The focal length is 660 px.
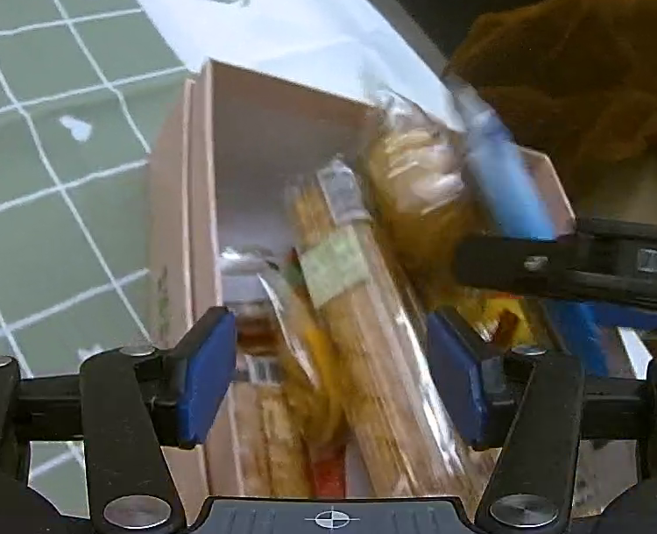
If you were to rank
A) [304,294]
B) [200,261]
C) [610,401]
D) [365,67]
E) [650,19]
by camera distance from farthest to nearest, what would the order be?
[650,19] → [365,67] → [304,294] → [200,261] → [610,401]

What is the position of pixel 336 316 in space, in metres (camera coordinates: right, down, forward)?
(0.003, 0.018, 0.242)

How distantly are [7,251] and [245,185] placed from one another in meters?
0.11

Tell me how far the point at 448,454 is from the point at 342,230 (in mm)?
102

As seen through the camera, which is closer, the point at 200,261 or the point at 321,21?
the point at 200,261

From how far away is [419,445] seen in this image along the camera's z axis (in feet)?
0.66

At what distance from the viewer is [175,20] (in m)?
0.35

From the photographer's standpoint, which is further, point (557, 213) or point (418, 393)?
point (557, 213)

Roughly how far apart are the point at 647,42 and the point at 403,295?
563mm

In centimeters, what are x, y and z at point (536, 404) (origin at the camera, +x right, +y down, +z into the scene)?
(2.9, 2.0, 8.8)

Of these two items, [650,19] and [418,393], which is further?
[650,19]

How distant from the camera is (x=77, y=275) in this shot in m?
0.25

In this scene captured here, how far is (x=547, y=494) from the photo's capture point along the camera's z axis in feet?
0.22

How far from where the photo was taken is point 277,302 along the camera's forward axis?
0.26 meters

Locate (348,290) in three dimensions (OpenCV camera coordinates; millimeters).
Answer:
(7, 9, 245)

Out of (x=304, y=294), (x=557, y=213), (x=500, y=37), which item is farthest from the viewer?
(x=500, y=37)

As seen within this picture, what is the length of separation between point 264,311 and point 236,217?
5.9 centimetres

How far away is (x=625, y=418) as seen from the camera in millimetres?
95

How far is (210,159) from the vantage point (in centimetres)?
22.1

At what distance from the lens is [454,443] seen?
205mm

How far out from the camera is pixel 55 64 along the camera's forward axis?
0.29 meters

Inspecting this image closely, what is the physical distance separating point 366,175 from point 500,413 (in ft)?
0.63
